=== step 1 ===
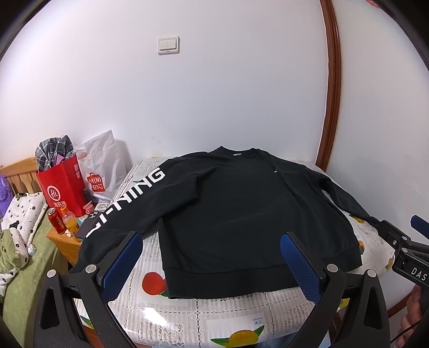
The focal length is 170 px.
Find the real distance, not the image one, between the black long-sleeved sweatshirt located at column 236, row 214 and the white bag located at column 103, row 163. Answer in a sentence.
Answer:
The vector from the black long-sleeved sweatshirt located at column 236, row 214 to the white bag located at column 103, row 163 has a length of 57.5 cm.
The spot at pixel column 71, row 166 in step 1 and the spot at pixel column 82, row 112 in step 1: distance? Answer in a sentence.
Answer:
A string stretched from the spot at pixel column 71, row 166 in step 1 to the spot at pixel column 82, row 112 in step 1 would measure 27.3 cm.
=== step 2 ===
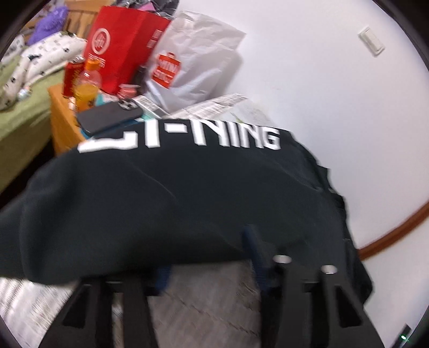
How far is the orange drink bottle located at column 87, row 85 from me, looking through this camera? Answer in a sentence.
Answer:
The distance from the camera to the orange drink bottle located at column 87, row 85 is 21.3 cm.
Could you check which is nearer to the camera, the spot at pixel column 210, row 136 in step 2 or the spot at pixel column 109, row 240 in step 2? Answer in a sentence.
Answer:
Comparing how far the spot at pixel column 210, row 136 in step 2 and the spot at pixel column 109, row 240 in step 2 are from the camera, the nearer is the spot at pixel column 109, row 240 in step 2.
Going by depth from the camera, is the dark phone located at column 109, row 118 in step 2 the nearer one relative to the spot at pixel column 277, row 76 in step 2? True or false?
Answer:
true
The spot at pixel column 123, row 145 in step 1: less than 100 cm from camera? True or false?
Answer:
true
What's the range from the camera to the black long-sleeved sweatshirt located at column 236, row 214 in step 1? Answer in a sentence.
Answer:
From the lens, the black long-sleeved sweatshirt located at column 236, row 214 in step 1 is about 41.9 cm away.
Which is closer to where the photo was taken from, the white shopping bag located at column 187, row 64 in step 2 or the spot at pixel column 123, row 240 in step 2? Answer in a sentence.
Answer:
Measured from the camera, the closer of the white shopping bag located at column 187, row 64 in step 2 and the spot at pixel column 123, row 240 in step 2 is the spot at pixel column 123, row 240 in step 2.
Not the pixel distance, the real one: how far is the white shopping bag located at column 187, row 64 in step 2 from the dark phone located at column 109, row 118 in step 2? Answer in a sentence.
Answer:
From the white shopping bag located at column 187, row 64 in step 2 to the dark phone located at column 109, row 118 in step 2 it is 25.0 cm.
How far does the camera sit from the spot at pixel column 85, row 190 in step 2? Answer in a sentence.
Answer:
The distance between the lens and the spot at pixel column 85, row 190 in step 2 is 7.8 cm.
